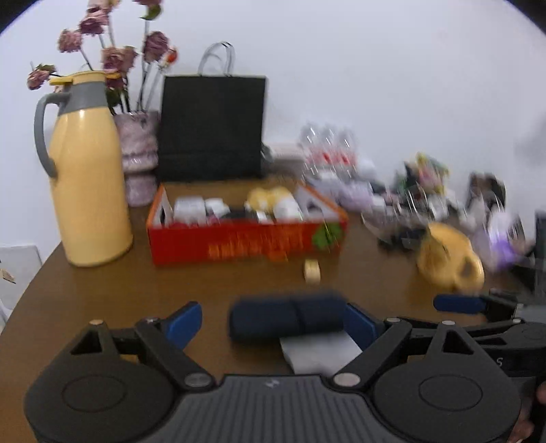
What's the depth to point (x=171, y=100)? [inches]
18.5
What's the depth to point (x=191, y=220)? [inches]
17.7
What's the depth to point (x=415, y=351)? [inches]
3.2
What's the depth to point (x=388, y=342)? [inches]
3.1
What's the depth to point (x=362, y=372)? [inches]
2.5
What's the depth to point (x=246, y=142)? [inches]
22.0
